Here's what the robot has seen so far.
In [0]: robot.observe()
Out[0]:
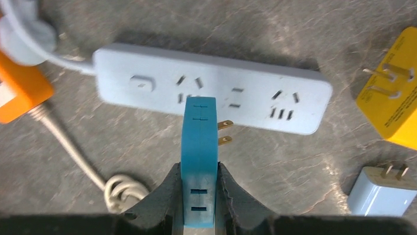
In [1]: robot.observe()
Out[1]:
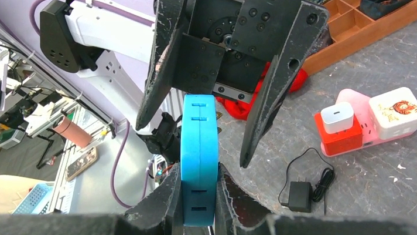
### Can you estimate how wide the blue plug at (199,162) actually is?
0.7 inches

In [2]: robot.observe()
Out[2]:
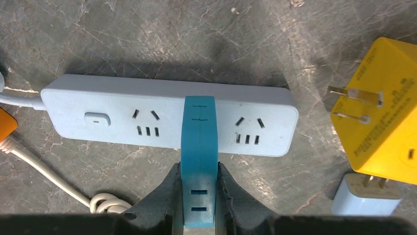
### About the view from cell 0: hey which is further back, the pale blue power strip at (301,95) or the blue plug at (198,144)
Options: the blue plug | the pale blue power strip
the pale blue power strip

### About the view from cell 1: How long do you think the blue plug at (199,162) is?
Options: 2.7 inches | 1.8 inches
2.7 inches

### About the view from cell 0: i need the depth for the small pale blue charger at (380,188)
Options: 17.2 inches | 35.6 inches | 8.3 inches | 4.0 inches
8.3 inches

